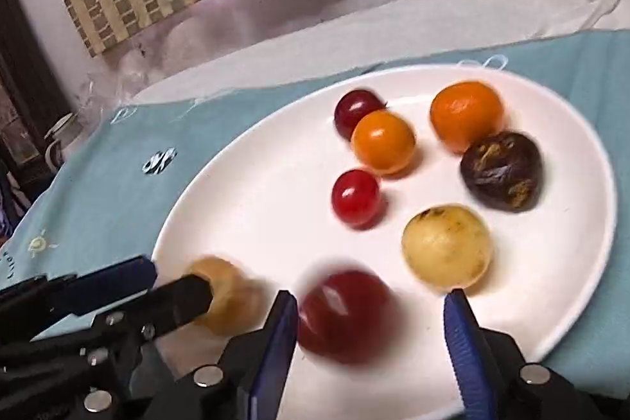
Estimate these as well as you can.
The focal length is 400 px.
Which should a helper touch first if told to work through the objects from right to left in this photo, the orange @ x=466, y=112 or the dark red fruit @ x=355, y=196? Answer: the orange
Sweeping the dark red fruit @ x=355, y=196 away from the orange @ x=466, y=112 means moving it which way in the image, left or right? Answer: left
